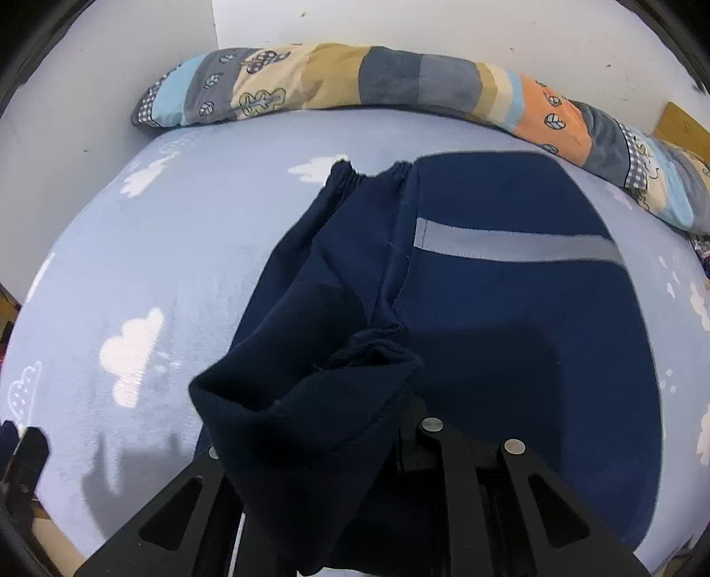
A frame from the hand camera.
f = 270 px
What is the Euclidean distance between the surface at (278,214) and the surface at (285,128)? 25.1 cm
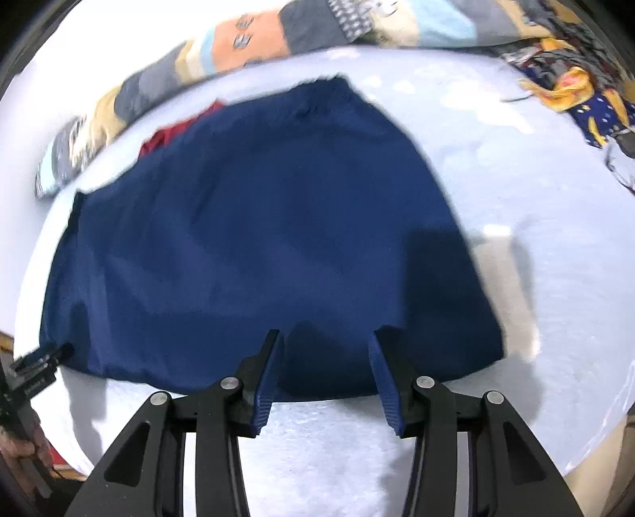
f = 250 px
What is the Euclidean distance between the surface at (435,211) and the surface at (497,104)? 27.3 cm
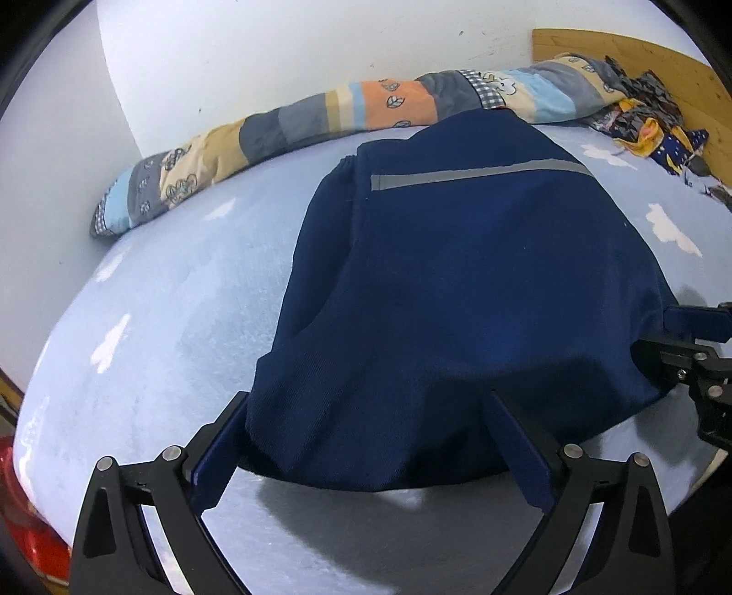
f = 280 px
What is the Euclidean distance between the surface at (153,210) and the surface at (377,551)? 93.5 cm
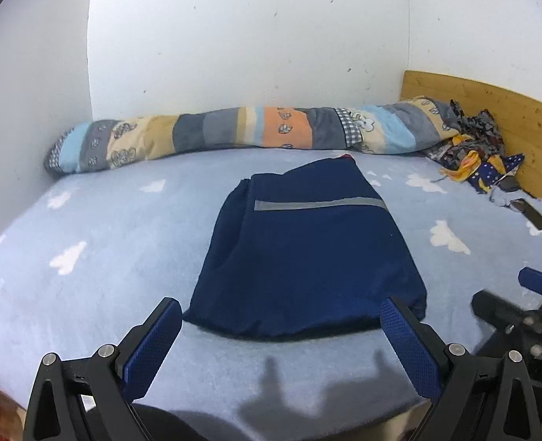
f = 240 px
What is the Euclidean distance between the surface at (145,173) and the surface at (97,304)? 50.7 cm
